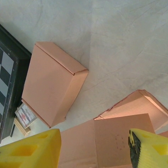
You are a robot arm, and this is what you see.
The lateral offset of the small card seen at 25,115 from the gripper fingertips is 18.5 centimetres left.
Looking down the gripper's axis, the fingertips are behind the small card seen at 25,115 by 23.5 centimetres.
